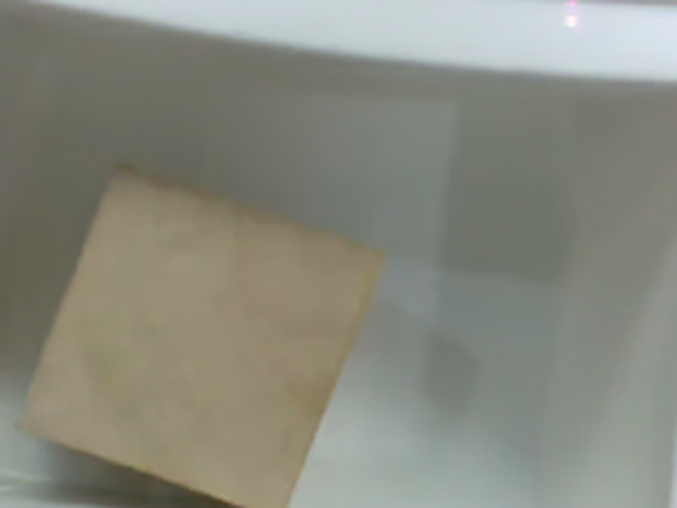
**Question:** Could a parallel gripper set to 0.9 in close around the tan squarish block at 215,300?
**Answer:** No

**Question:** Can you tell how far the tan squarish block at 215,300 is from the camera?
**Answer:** The depth is 23.9 cm.

